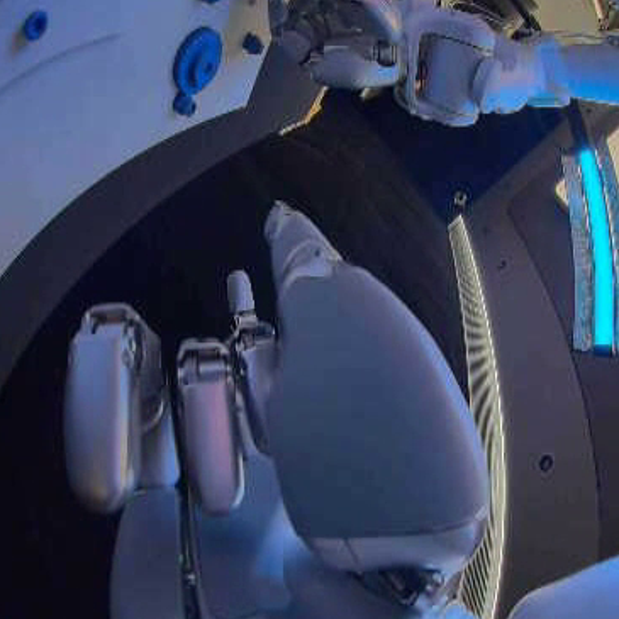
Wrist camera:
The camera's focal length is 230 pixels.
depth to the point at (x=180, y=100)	184 mm
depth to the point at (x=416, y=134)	2094 mm
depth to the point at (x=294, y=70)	377 mm
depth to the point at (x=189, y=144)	273 mm
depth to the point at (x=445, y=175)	2196 mm
